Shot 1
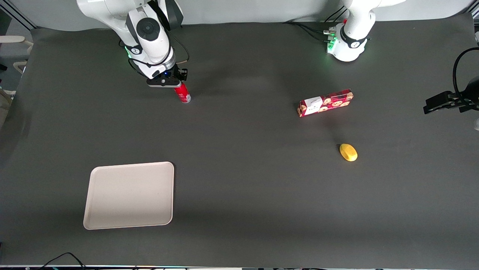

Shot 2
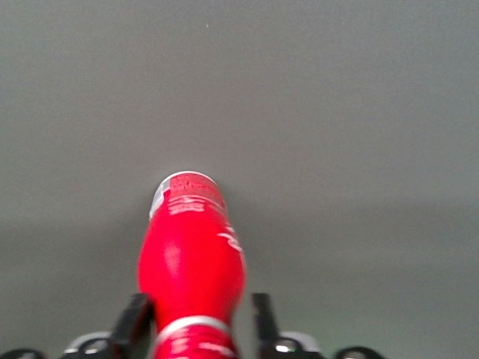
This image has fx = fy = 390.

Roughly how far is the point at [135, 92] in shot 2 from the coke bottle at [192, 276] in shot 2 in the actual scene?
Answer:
I get 166 mm.
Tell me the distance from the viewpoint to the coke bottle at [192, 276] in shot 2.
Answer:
It's 145 mm away.
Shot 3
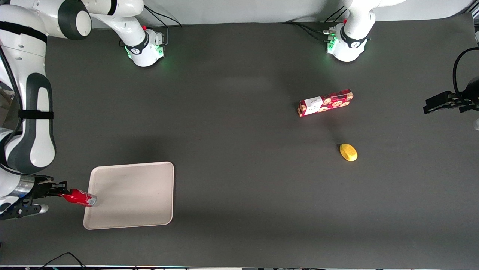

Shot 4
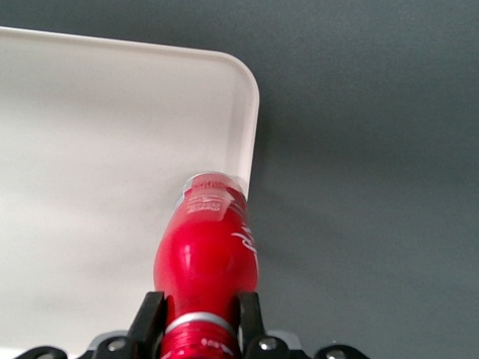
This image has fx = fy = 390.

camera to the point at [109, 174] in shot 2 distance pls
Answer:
It's 280 mm away.
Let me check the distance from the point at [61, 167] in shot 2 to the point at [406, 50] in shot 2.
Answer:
Estimated: 263 mm.
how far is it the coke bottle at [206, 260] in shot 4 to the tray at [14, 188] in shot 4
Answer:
About 220 mm, straight-line.
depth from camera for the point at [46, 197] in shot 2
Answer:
It's 279 mm away.
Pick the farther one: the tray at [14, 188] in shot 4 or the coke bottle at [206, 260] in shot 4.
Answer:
The tray is more distant.
